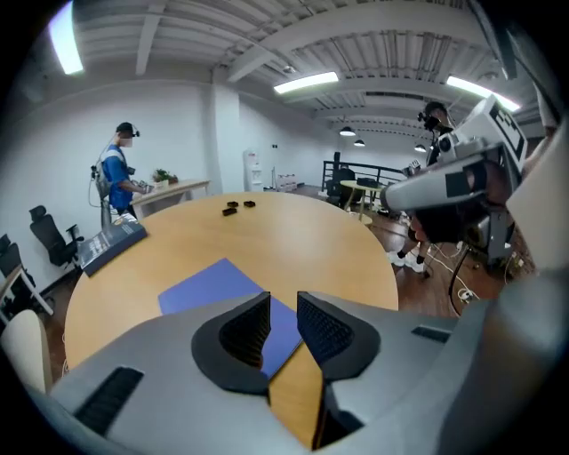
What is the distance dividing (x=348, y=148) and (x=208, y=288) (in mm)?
7237

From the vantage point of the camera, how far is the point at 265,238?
0.343 m

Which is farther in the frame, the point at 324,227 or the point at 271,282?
the point at 324,227

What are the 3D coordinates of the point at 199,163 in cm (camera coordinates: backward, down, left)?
(-218.8, -124.3, 164.2)

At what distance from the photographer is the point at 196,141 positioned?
6.524ft

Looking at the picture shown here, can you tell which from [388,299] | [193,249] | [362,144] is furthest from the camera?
[362,144]

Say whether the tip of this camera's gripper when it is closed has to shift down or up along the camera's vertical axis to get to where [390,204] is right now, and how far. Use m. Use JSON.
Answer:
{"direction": "up", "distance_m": 0.075}

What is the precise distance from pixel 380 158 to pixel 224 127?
6144 mm

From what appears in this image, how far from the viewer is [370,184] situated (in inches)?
50.65

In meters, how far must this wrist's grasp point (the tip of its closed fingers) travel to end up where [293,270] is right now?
0.137

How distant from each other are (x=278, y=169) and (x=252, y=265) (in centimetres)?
405.7

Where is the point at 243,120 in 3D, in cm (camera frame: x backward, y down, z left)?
(-250.5, -244.1, 94.7)

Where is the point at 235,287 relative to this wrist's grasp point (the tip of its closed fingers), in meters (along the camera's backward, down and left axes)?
(-0.095, 0.047, 0.091)

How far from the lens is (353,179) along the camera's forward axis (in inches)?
100.24

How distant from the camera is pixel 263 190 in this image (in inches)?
131.15

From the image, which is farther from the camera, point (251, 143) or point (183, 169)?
point (251, 143)

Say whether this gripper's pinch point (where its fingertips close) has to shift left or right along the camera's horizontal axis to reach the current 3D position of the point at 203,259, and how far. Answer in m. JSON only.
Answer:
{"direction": "left", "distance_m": 0.189}

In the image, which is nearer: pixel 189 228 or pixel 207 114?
pixel 189 228

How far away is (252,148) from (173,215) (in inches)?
110.38

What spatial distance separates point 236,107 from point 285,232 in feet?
10.189

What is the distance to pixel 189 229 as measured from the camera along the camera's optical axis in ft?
1.290

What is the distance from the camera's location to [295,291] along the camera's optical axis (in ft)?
0.666

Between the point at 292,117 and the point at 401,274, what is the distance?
4719 millimetres

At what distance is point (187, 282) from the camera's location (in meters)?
0.206

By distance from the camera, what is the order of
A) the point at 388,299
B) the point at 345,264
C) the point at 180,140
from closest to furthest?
the point at 388,299
the point at 345,264
the point at 180,140

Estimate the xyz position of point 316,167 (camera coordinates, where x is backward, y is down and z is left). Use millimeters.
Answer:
(-5359, -2557, -1333)

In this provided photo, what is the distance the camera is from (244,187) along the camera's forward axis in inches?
127.21
